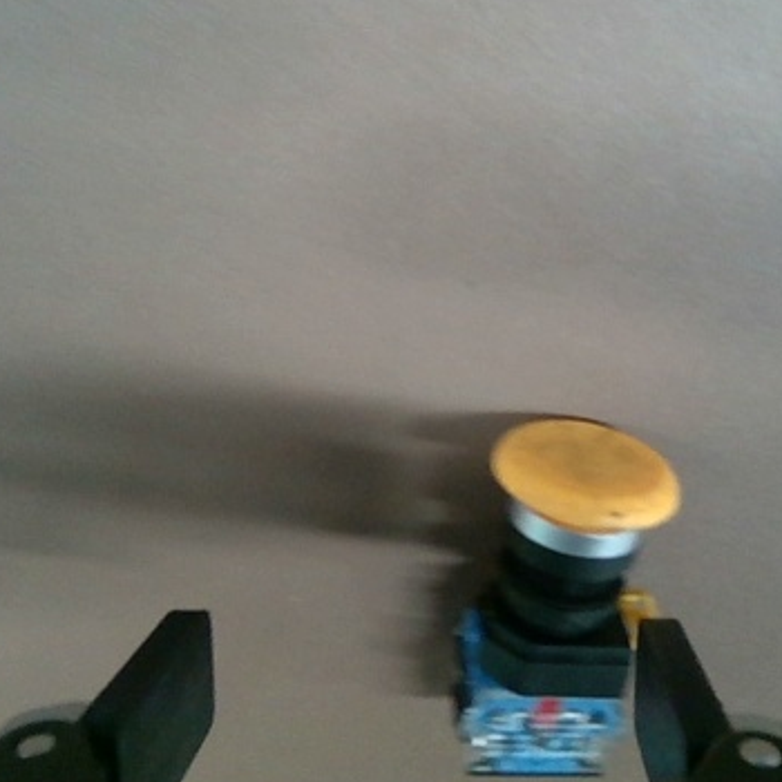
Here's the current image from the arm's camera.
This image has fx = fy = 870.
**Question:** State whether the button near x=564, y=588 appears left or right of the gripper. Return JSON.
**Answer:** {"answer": "right"}

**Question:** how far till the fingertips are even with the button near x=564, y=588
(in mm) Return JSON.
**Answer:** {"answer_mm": 9}

